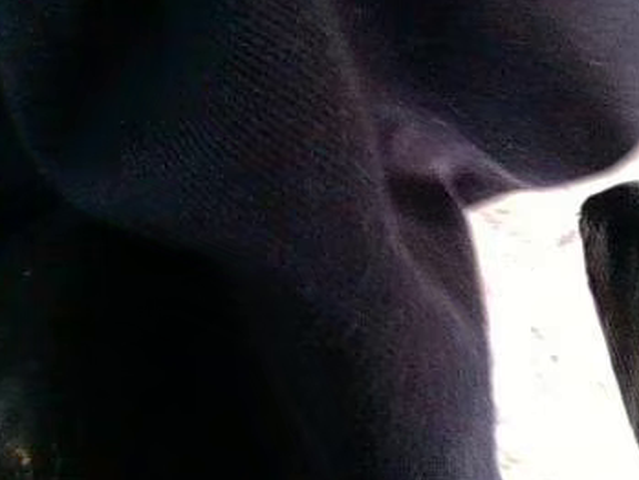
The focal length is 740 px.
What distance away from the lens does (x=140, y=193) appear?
0.201 feet

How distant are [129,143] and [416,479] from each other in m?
0.038

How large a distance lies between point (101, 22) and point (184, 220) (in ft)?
0.057

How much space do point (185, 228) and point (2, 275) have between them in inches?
0.84

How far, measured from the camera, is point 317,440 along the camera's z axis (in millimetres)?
66

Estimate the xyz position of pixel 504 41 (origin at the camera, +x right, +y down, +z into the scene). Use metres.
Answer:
(0.019, -0.021, 0.075)

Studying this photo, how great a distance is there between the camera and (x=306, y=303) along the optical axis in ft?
0.206

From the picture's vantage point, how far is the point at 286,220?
0.060 meters

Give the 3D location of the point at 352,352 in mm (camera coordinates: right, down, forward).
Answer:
(3, 10, 64)

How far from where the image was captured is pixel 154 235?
2.54 inches

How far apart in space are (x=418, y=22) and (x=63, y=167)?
1.39 inches

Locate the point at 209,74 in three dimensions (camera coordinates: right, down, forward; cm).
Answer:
(-0.8, -1.3, 5.7)

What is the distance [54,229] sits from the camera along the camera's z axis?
75 millimetres

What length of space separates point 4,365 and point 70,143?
0.019m

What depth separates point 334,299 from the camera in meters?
0.063

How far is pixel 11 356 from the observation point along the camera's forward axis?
64 mm

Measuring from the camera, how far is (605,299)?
0.307 feet
